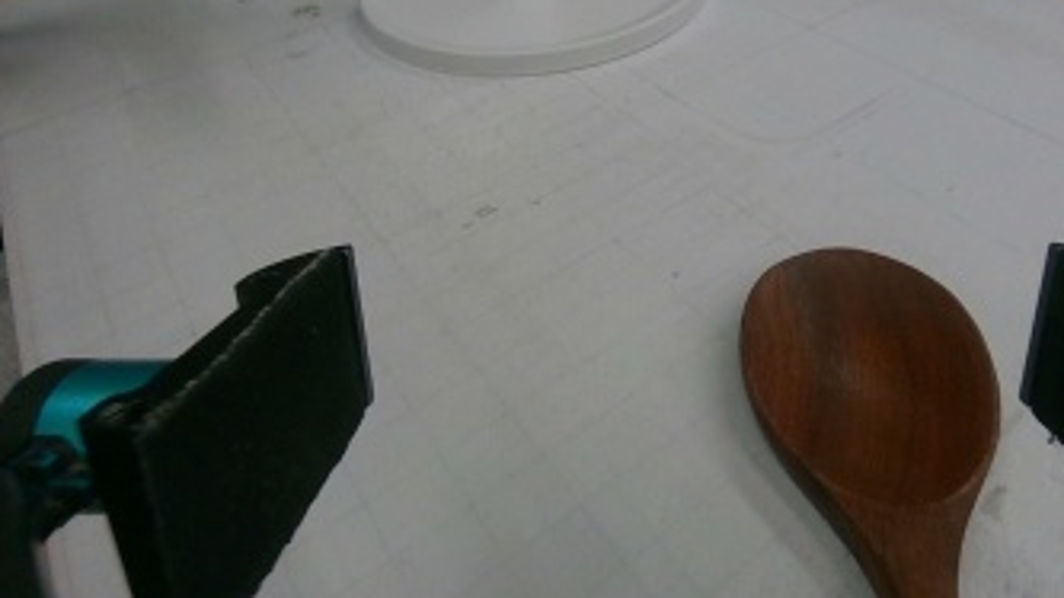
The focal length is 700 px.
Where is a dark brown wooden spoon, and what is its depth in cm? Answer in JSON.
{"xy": [867, 362], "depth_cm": 20.3}
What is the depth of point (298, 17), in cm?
41.6
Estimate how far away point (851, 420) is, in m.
0.19
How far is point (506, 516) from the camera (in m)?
0.19
